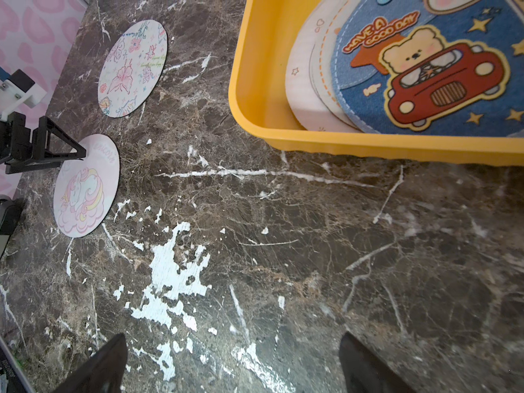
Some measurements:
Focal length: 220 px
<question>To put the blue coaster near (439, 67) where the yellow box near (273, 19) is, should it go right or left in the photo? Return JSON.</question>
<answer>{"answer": "left"}</answer>
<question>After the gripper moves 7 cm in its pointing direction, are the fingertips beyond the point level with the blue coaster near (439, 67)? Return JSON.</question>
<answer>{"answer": false}</answer>
